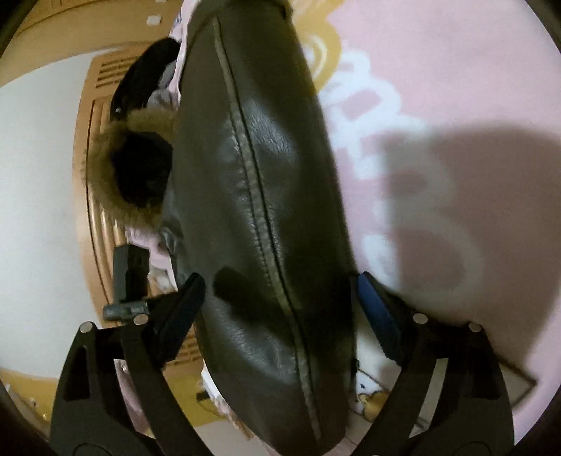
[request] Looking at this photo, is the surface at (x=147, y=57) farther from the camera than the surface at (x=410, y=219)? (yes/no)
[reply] Yes
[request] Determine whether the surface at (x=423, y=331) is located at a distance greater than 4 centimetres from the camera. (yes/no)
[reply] Yes
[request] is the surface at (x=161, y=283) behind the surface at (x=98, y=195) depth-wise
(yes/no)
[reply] Yes
